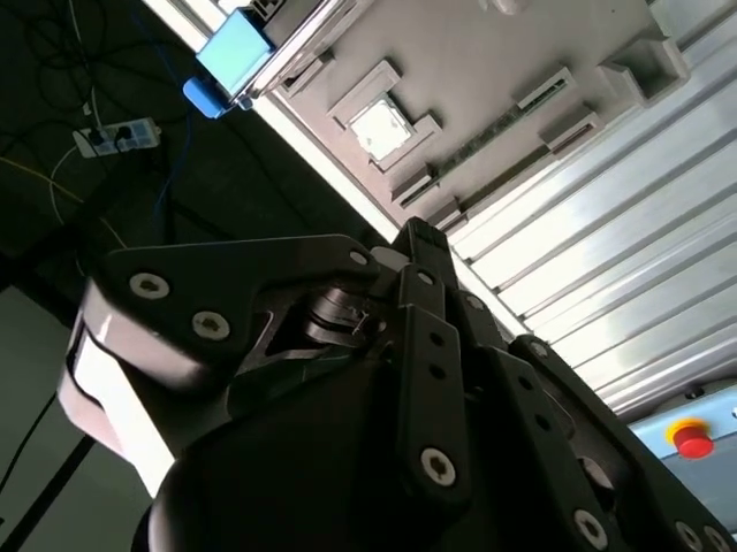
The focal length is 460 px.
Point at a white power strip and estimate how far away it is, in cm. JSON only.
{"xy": [144, 132], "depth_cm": 120.0}
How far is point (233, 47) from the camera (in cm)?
17.5
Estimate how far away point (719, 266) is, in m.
0.380
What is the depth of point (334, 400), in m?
0.078
